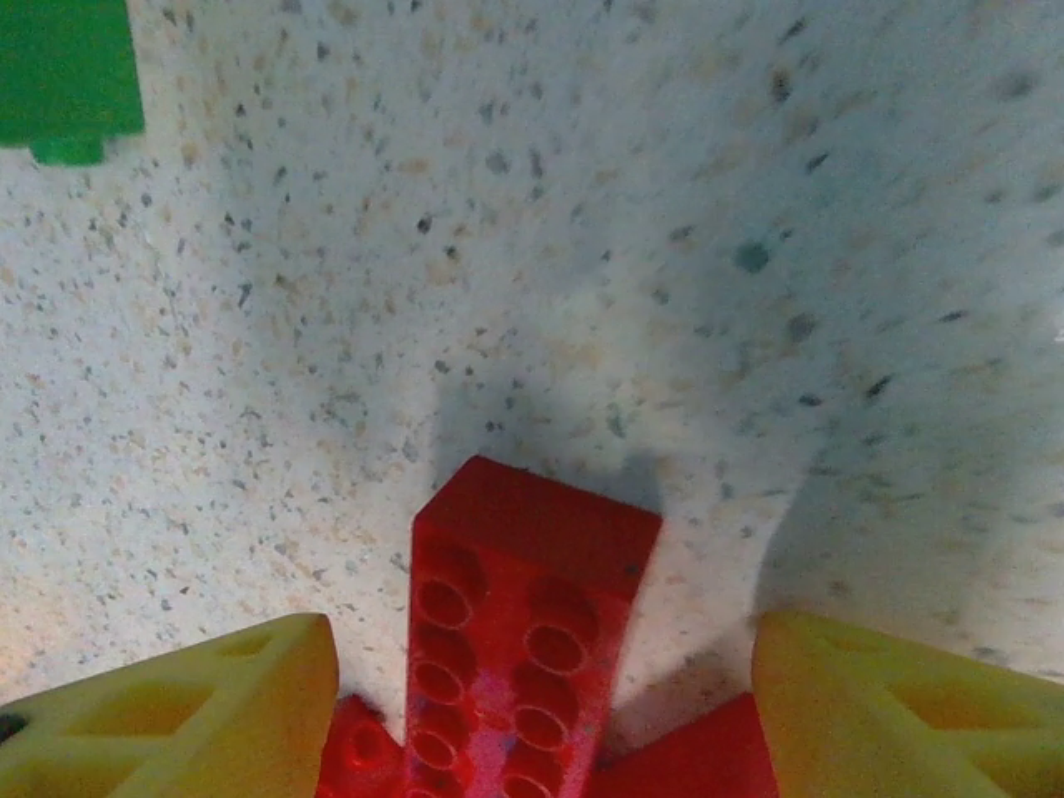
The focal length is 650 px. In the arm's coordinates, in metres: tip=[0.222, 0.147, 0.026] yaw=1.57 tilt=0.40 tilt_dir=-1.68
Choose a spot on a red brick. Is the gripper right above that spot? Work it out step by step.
Red brick: pixel (524, 632)
Going straight down, the gripper lands at: (544, 647)
Gap right in the picture ~ -0.004 m
Gap up in the picture ~ 0.001 m
Picture right, in the arm's axes = (cos(yaw), sin(yaw)) = (cos(1.57), sin(1.57)) = (0.001, 1.000)
Picture up, in the arm's axes = (-sin(yaw), cos(yaw)) = (-1.000, 0.001)
Move = gap right * picture right + gap up * picture up = -0.004 * (0.001, 1.000) + 0.001 * (-1.000, 0.001) = (-0.001, -0.004) m
Goal = tip + move = (0.222, 0.147) + (-0.001, -0.004) = (0.221, 0.143) m
Length of the move = sqrt((-0.001)**2 + (-0.004)**2) = 0.004 m
Lined up (within 0.02 m)? 0.004 < 0.02, so yes
